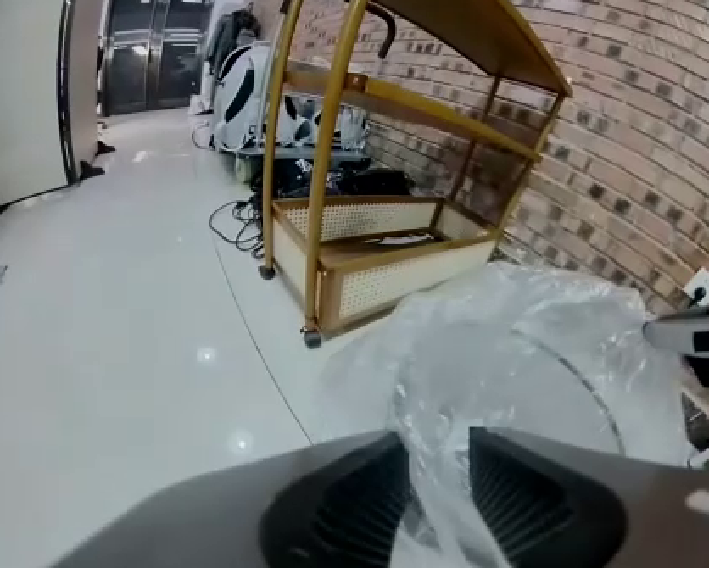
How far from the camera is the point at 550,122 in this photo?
1.745 ft

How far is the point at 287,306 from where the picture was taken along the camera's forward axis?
1.983 feet

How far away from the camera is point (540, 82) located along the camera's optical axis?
48.5cm

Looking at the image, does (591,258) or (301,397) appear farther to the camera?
(591,258)

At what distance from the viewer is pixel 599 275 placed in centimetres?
53.3

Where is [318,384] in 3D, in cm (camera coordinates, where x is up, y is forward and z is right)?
(-17.8, 45.5, -7.1)

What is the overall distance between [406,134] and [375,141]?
216mm

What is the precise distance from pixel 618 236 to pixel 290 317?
888mm

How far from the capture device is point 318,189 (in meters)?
0.347

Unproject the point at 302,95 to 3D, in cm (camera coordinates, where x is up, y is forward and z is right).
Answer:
(78.3, 100.0, -25.5)

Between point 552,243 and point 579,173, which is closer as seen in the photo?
point 579,173

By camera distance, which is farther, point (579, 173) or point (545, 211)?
point (545, 211)

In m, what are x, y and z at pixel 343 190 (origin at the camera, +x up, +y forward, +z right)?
(0.371, 1.030, -0.053)

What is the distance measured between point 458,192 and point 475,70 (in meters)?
0.470

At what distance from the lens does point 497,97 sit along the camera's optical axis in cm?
68.4

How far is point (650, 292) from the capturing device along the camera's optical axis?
1.336ft

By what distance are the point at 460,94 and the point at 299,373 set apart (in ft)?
3.444

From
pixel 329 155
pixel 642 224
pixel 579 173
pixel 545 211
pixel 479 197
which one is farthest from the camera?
pixel 479 197

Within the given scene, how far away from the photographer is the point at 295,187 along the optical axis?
948mm

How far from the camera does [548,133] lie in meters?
0.550

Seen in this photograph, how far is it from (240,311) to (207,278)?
0.492ft

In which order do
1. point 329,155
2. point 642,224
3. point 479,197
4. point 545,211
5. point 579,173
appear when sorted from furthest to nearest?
point 479,197 → point 545,211 → point 579,173 → point 642,224 → point 329,155

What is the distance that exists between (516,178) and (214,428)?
994 millimetres
